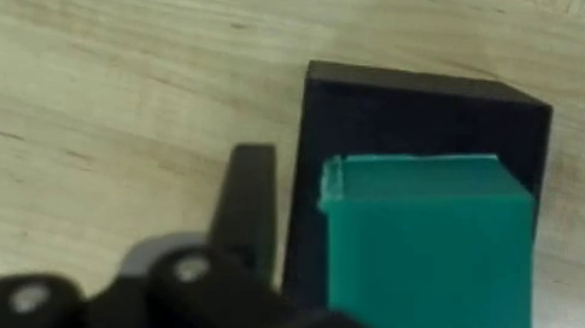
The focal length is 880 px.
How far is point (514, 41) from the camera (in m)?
0.303
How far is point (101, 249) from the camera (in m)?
0.312
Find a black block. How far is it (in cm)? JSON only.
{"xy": [385, 112], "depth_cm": 23.4}
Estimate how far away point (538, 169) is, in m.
0.234
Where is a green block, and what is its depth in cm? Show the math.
Location: (428, 215)
Opposite edges: (328, 274), (531, 274)
Size in pixels = 531 - 328 = 203 px
Real size: about 4.4 cm
Depth = focal length * real size / size in pixels = 880 * 4.4 / 203 = 19.1 cm
